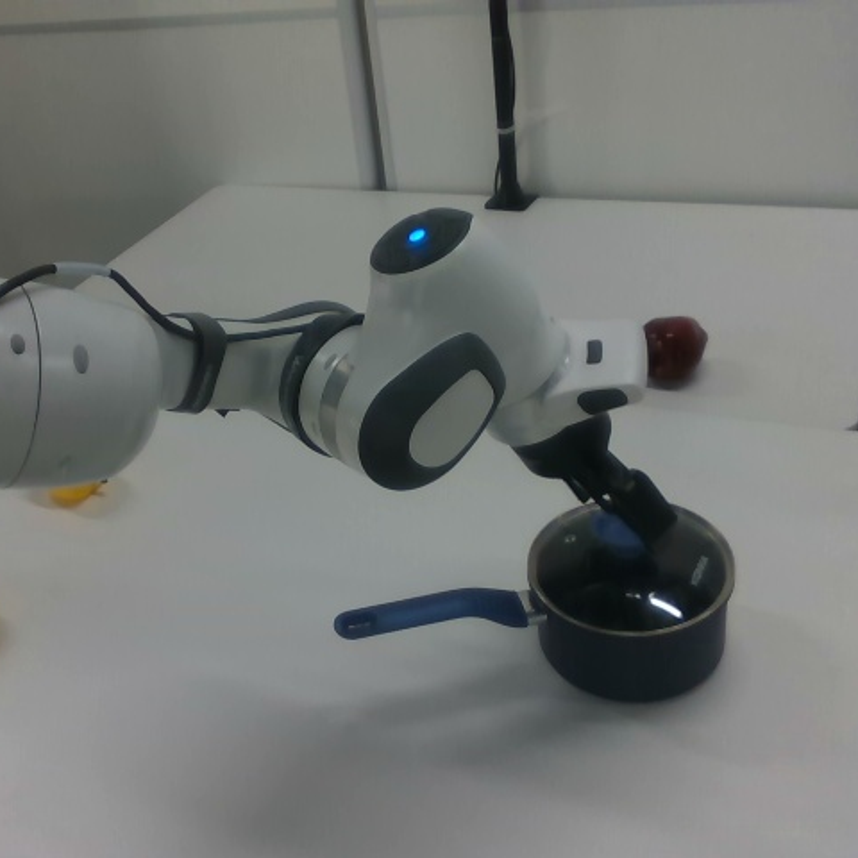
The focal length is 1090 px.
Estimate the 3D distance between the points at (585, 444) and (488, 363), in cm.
13.5
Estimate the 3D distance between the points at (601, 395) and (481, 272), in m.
0.13
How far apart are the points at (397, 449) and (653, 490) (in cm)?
22.9
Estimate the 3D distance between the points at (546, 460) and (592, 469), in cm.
3.8
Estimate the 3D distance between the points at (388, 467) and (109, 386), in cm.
20.4
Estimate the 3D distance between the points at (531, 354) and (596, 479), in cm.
14.0
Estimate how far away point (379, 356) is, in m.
0.68
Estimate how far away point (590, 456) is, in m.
0.80
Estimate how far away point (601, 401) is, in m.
0.74
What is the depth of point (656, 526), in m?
0.81
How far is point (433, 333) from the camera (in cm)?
67.7
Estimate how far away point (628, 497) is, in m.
0.79
